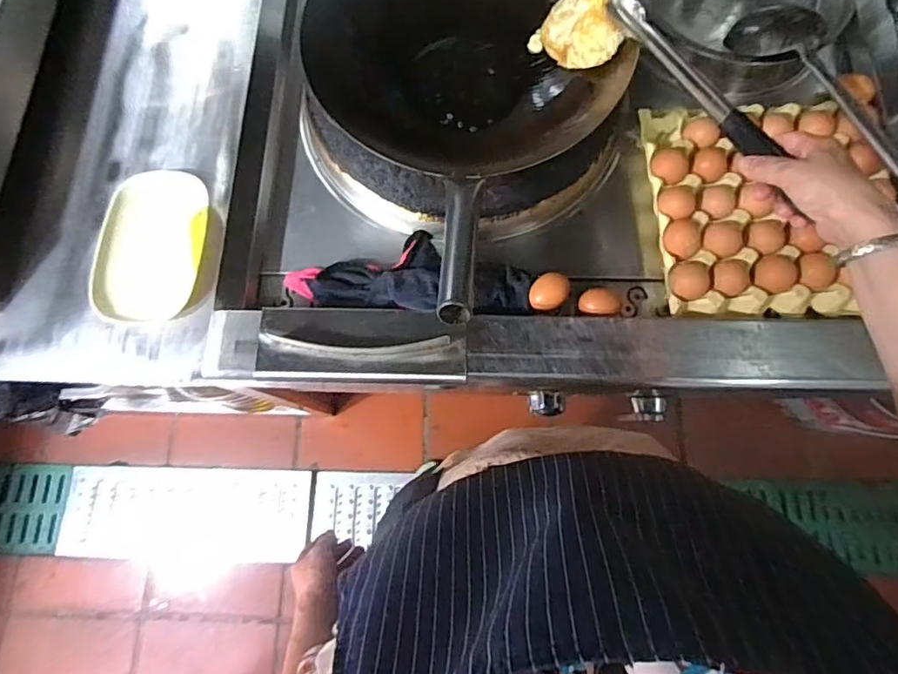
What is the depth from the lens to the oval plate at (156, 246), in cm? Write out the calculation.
Opposite edges: (168, 170), (132, 323)
Physical size across the line of sight ≈ 21.8 cm
Size in pixels = √((168 - 132)² + (323 - 170)²) = 157 px
Focal length ≈ 560 px
Depth = focal length × physical size / size in pixels = 560 × 21.8 / 157 = 77.8 cm
